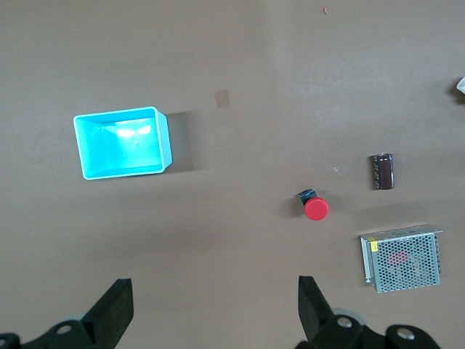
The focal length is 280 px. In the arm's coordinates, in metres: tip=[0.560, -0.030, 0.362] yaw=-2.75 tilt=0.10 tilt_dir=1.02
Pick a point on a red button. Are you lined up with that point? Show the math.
Red button: at (317, 207)
Spot straight below the gripper: (245, 181)
Gap right in the picture ≈ 0.118 m
Gap up in the picture ≈ -0.032 m
Picture right, in the arm's axes = (cos(yaw), sin(yaw)) = (cos(-2.75), sin(-2.75)) = (-0.924, -0.382)
Picture up, in the arm's axes = (-sin(yaw), cos(yaw)) = (0.382, -0.924)
Move = gap right × picture right + gap up × picture up = 0.118 × (-0.924, -0.382) + (-0.032) × (0.382, -0.924) = (-0.121, -0.016) m
Target = tip + move = (0.560, -0.030) + (-0.121, -0.016) = (0.439, -0.046) m
Distance to move = √((-0.121)² + (-0.016)²) = 0.122 m
Lined up (within 0.02 m)? 0.122 ≥ 0.02, so no
